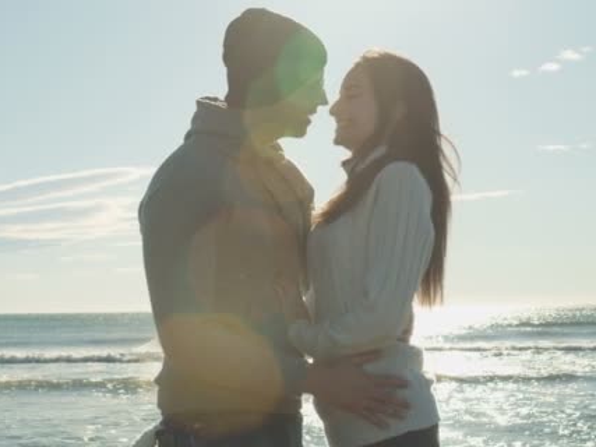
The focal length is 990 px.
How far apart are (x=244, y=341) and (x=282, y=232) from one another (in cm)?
38

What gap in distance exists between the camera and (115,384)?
19.7 metres

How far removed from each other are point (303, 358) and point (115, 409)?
13075 millimetres

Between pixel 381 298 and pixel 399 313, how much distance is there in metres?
0.07

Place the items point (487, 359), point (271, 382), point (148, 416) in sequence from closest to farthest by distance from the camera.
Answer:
point (271, 382) → point (148, 416) → point (487, 359)

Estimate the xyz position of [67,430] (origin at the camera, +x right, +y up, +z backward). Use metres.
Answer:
(-3.04, -2.74, -13.06)

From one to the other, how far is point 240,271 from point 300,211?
36cm

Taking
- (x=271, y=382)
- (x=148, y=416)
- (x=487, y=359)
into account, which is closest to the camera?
(x=271, y=382)

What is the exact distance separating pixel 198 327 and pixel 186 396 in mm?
235

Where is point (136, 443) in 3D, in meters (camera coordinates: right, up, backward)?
(-0.48, -0.65, -2.92)

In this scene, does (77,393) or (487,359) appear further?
(487,359)

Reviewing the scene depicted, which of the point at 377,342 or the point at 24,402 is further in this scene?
the point at 24,402

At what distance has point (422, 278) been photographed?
315 cm

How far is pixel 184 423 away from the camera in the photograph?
109 inches

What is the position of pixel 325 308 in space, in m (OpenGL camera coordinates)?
(0.08, -0.26, -3.03)

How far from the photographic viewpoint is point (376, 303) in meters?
2.78

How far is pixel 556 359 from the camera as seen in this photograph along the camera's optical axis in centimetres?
2739

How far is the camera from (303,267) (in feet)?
10.1

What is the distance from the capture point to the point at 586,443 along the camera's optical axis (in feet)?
39.5

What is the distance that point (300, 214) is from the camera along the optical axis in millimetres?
3041

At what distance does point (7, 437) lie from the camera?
12494 millimetres

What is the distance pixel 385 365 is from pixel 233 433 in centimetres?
49
